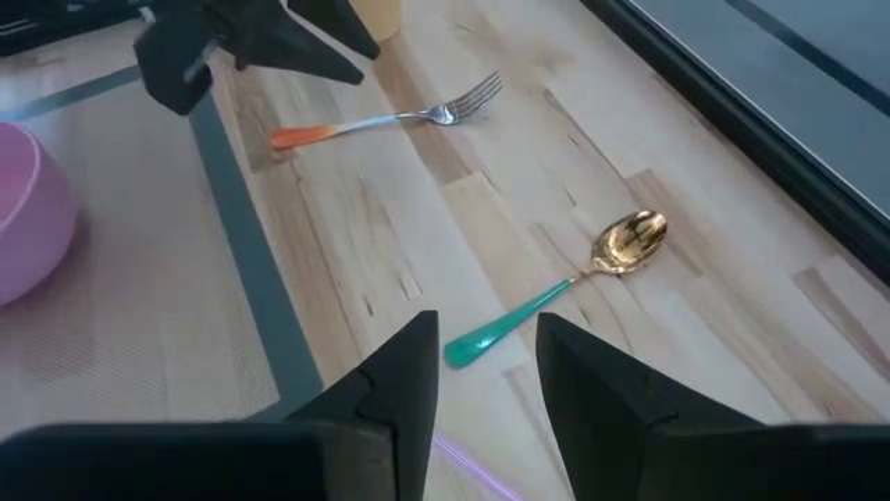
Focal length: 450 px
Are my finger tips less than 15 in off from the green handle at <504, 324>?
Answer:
Yep
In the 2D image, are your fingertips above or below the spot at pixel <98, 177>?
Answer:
The fingertips appear below the spot at pixel <98, 177> in the 2D image.
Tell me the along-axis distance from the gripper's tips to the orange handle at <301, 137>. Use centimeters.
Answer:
The remaining forward travel before the fingers are even with the orange handle at <301, 137> is 29.5 cm.
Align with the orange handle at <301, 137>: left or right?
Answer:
Horizontally, the orange handle at <301, 137> is offset from the gripper to the left.
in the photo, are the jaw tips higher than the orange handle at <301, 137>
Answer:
Nope.
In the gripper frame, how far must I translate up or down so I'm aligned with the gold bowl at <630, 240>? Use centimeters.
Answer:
The gripper's vertical error to the gold bowl at <630, 240>, expressed in its own frame, is 4.1 cm down.
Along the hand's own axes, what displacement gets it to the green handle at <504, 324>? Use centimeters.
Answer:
In the gripper's frame, the offset from the fingertips to the green handle at <504, 324> is 2.6 cm to the right, 8.6 cm down and 15.3 cm forward.
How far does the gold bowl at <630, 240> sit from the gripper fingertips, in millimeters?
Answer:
The Euclidean distance from the gripper fingertips to the gold bowl at <630, 240> is 221 mm.
